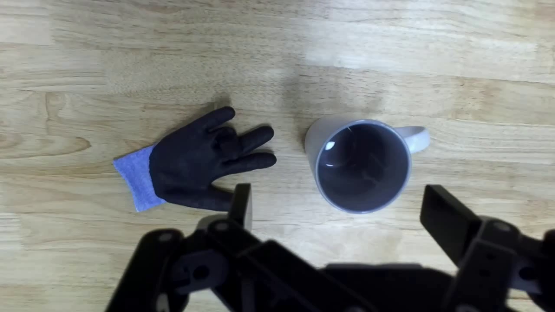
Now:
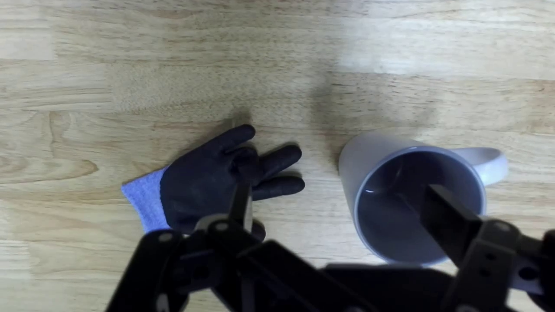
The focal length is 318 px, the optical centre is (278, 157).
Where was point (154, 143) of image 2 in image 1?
[143, 123]
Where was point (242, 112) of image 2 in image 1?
[223, 97]
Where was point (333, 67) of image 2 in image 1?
[301, 60]
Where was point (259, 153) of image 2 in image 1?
[237, 133]
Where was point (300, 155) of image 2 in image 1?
[272, 134]
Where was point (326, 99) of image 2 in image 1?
[295, 88]
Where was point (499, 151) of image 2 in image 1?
[424, 127]
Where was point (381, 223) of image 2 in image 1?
[337, 186]
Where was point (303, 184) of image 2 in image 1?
[275, 160]
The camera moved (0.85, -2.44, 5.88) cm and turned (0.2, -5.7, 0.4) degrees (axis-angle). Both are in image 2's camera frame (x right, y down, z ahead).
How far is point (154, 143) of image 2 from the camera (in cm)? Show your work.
In image 1: (143, 123)
Lens distortion: small
With the camera's turn undone = (143, 123) rotated by (-0.2, 5.7, -0.4) degrees = (179, 126)
Parallax in x = 179 − 154 = 25 px
Pixels from centre = 179 − 278 = -99 px
Depth = (focal length × move right − pixels from centre × move ahead) ÷ parallax = (318 × 0.85 − (-99) × 5.88) ÷ 25 = (270.3 − (-582.12)) ÷ 25 = 852.42 ÷ 25 = 34.1 cm
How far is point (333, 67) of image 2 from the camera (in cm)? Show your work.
In image 1: (301, 60)
Lens distortion: small
With the camera's turn undone = (301, 60) rotated by (-0.2, 5.7, -0.4) degrees = (332, 60)
Parallax in y = 60 − 67 = -7 px, too small to triangulate
Depth ≈ 31.1 cm
